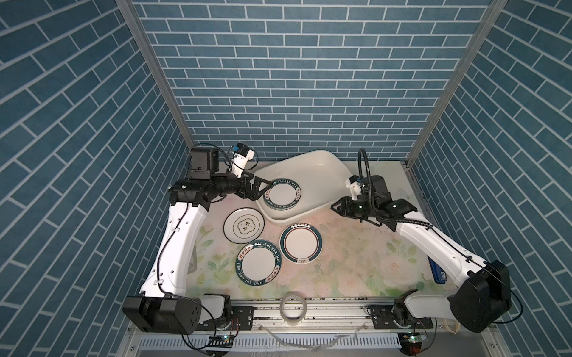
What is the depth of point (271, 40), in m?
0.800
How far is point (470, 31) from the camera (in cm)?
78.4
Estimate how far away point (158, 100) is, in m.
0.912
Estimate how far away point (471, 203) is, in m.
0.833
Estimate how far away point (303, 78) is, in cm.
90.8
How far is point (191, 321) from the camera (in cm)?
42.8
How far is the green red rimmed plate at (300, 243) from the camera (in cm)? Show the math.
Edge pixels: (278, 243), (323, 243)
Real size ≈ 18.6 cm
Size in pixels = 323 - 278 = 45 px
Focal length ≈ 220 px
Distance = focal length * real size / size in pixels = 220 * 18.6 / 45 = 90.9 cm
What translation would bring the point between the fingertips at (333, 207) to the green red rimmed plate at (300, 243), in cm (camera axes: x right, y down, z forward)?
-12.2, 16.3, 11.3
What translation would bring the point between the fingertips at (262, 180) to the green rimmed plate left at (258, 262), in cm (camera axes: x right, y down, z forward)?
-4.2, 32.3, 16.2
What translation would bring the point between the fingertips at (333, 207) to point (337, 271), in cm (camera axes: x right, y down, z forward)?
2.4, 25.6, 5.1
